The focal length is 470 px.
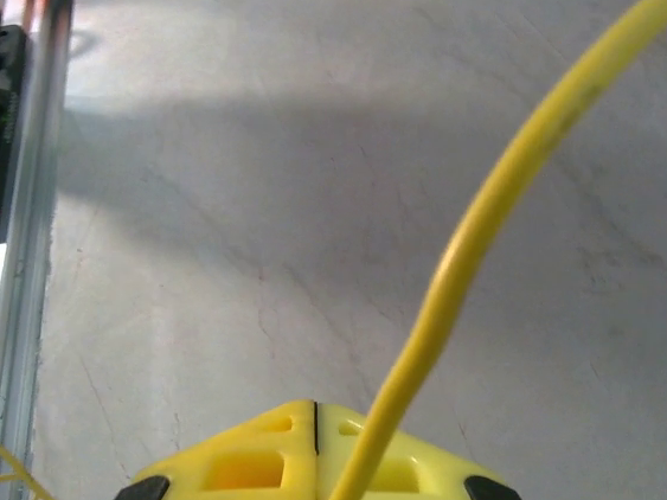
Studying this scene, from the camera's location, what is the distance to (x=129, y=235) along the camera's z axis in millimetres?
315

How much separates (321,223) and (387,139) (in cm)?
7.7

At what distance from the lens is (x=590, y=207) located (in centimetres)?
29.5

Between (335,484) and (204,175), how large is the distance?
29.3 centimetres

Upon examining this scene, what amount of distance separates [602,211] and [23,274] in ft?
1.26

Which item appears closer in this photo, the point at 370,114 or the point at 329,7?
the point at 370,114

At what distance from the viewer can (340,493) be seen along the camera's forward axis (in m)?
0.06

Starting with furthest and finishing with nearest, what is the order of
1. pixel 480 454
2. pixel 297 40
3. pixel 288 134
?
1. pixel 297 40
2. pixel 288 134
3. pixel 480 454

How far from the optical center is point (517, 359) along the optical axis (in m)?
0.27

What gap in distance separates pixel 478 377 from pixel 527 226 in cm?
9.9

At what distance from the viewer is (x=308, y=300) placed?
288 millimetres

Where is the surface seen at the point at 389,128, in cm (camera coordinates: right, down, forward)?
(3.9, -8.5, 32.8)

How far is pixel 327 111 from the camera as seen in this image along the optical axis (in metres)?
0.34

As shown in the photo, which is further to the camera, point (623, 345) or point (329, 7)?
point (329, 7)

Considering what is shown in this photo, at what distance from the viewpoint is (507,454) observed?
0.816 ft

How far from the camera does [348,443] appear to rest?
74 mm

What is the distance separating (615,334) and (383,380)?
5.21 inches

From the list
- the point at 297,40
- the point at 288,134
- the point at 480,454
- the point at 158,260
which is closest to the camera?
the point at 480,454

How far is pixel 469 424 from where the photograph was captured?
255mm

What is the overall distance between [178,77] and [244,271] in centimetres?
17.7

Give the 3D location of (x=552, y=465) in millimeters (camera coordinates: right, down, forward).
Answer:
(114, 112, 245)

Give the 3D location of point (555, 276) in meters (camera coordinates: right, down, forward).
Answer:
(0.131, 0.016, 0.281)

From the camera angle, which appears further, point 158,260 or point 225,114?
point 225,114
